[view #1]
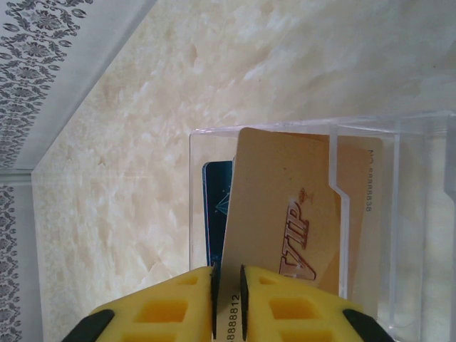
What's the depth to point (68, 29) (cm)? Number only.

34.0

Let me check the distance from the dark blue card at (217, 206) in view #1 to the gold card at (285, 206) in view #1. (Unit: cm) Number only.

2.8

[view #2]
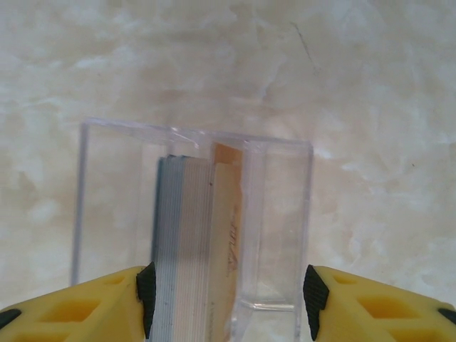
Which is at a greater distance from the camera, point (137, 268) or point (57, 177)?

point (57, 177)

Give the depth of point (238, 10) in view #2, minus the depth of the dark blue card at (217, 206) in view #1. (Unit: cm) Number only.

6.6

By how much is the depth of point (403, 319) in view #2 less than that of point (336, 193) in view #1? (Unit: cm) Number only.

4.2

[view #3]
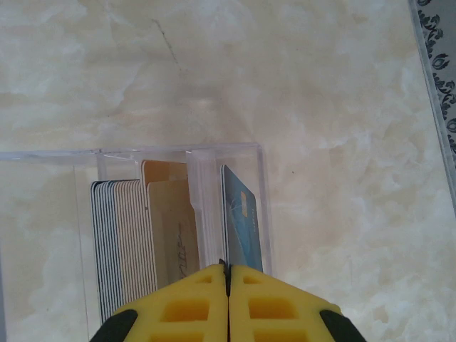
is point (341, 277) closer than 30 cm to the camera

yes

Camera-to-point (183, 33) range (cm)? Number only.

16.7

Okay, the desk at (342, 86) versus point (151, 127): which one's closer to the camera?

point (151, 127)

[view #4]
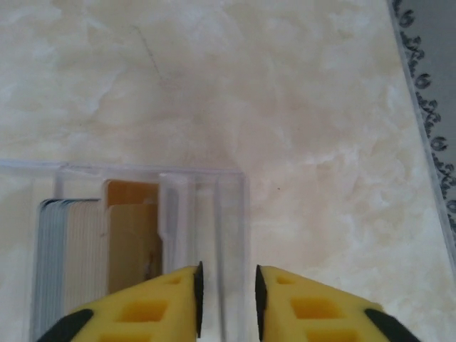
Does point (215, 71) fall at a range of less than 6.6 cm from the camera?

no

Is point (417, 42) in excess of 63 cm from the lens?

no

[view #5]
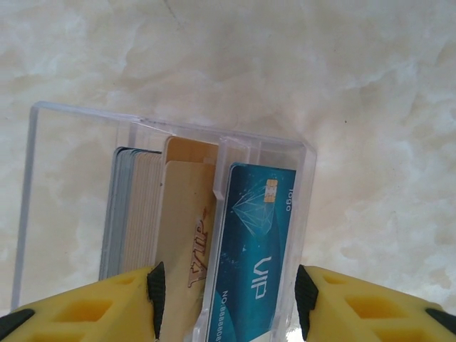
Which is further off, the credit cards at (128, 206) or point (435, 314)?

credit cards at (128, 206)

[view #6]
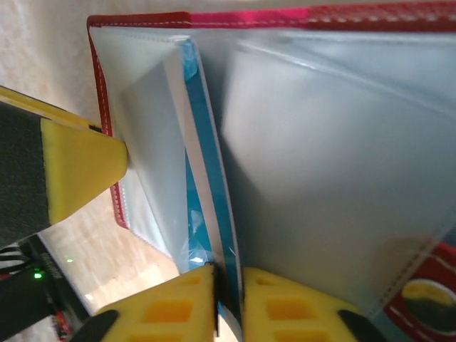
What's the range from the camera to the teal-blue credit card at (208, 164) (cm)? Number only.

8.7

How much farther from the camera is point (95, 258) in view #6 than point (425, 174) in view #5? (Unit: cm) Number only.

6.2

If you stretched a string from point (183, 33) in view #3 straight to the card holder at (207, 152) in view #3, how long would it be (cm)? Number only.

7.3

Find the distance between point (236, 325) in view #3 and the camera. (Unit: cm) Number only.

5.8

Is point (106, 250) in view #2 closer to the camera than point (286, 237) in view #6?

no

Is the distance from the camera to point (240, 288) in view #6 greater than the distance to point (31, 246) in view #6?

no

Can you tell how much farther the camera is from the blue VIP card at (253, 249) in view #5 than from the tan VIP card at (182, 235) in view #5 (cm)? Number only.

2.3

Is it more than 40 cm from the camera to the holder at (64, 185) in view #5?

no

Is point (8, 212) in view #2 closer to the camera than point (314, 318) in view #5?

no

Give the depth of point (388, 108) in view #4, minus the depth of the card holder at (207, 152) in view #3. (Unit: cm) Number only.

3.1

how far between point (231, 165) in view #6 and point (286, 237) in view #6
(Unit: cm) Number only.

2.8

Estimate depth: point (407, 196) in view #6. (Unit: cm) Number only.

6.1

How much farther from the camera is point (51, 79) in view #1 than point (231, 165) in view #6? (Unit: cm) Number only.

33.6

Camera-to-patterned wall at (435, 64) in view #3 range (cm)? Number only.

25.8

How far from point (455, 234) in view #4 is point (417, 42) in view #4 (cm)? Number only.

18.2

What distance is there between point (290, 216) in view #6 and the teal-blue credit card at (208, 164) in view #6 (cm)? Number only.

2.9

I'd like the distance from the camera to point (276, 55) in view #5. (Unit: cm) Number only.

15.6

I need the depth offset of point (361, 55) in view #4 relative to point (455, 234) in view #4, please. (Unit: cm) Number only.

-6.5

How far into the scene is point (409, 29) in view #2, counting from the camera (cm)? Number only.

18.8

